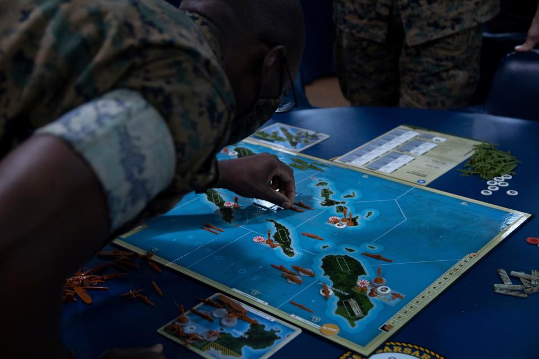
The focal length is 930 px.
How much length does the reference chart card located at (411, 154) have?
Approximately 0.29 m.
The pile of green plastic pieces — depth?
Approximately 1.85 m.
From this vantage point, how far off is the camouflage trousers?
Approximately 2.56 m.
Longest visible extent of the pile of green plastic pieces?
Approximately 0.12 m.
